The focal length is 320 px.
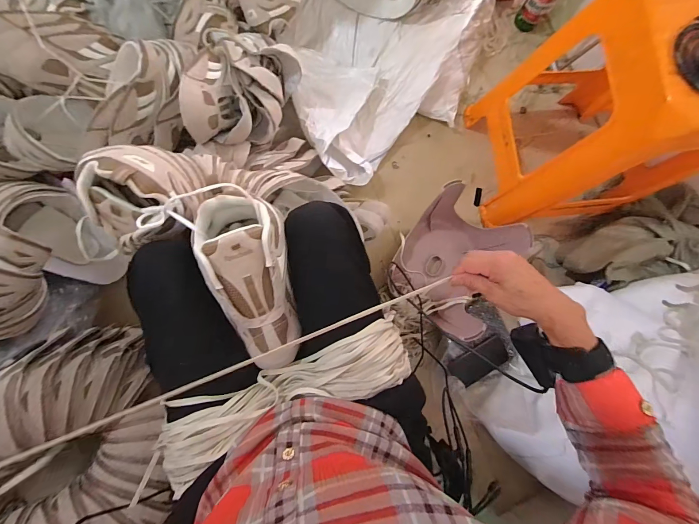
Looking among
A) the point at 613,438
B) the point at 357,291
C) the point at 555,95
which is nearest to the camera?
the point at 613,438

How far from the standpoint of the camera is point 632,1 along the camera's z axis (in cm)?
50.3

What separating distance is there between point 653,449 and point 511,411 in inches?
21.54

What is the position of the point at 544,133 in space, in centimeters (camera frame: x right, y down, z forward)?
(61.5, -40.3, 100.7)

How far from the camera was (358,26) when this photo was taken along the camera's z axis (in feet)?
2.922

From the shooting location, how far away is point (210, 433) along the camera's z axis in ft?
1.349

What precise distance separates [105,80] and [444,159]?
866 millimetres

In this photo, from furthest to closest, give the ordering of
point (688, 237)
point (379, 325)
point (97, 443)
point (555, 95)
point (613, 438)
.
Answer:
point (555, 95) → point (688, 237) → point (97, 443) → point (379, 325) → point (613, 438)

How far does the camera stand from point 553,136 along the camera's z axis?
100.8 cm

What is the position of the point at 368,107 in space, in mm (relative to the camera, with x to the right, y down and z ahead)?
(53, -435, 902)

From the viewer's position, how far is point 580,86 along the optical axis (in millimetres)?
967

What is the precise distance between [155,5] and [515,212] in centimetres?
113.8

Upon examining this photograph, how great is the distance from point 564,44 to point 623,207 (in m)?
0.494

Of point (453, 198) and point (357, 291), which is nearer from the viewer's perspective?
point (357, 291)

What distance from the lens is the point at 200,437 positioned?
0.408m

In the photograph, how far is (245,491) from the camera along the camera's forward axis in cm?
31.7

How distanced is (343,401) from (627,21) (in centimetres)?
72.8

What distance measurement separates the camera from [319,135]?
0.799 meters

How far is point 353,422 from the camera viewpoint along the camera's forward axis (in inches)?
15.74

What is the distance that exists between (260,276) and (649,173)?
39.00 inches

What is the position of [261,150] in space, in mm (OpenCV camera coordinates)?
(-212, -271, 777)

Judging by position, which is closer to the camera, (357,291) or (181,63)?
(357,291)
